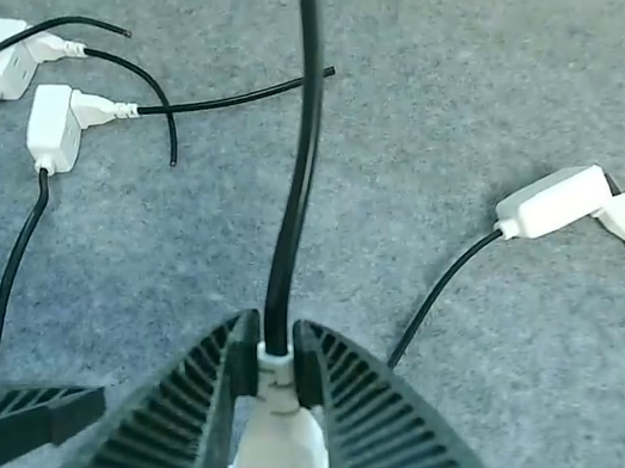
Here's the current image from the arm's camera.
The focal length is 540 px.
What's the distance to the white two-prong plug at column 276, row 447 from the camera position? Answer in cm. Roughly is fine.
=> 13
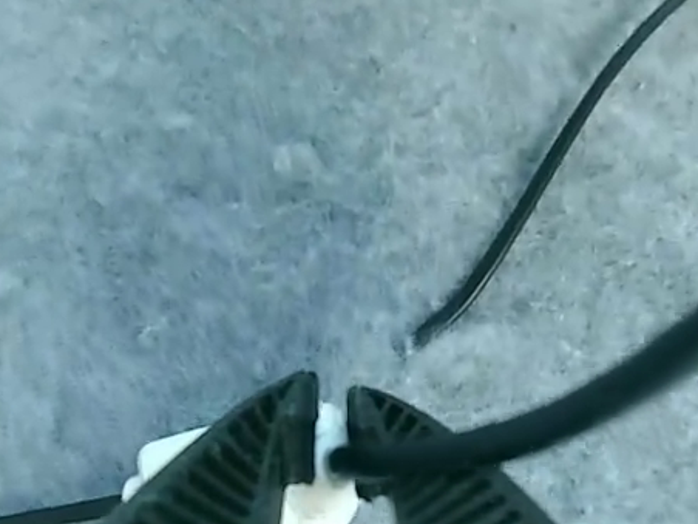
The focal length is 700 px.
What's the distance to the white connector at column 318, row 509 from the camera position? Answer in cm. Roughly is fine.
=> 13
